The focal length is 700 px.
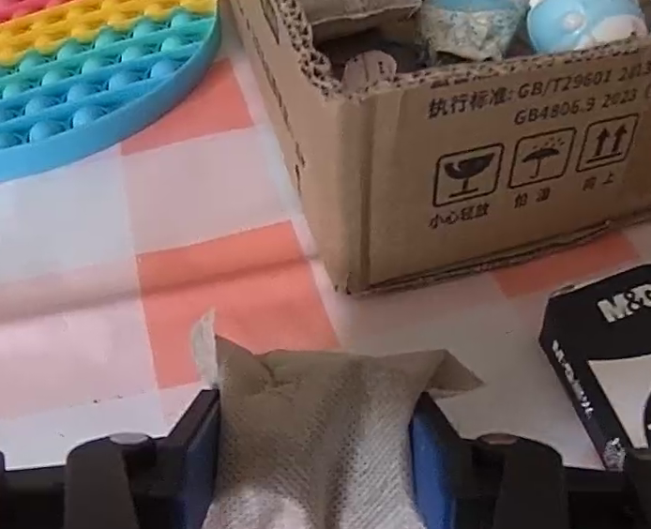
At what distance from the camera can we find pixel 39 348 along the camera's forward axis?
0.679ft

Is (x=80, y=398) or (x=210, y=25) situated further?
(x=210, y=25)

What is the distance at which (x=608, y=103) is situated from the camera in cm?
18.6

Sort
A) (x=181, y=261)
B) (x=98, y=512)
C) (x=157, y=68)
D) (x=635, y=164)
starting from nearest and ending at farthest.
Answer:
(x=98, y=512)
(x=635, y=164)
(x=181, y=261)
(x=157, y=68)

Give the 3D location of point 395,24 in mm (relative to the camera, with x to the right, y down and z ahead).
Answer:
(29, -100, 280)

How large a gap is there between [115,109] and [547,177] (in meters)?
0.177

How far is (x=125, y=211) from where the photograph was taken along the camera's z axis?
25.0cm

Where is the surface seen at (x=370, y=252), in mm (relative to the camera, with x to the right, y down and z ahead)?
(13, -3, 205)

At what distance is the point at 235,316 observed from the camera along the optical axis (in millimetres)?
217

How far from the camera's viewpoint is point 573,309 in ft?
0.627

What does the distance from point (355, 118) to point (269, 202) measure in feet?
0.300

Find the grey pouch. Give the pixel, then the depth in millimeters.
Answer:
(316, 457), 136 millimeters

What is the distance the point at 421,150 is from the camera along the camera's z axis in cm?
17.9

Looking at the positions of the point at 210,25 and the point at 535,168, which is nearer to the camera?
the point at 535,168

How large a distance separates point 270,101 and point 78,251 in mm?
92

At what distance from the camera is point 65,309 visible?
218 millimetres

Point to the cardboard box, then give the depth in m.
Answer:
(607,166), 0.208 m

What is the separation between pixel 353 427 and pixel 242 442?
23 mm

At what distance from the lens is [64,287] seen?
0.224 m
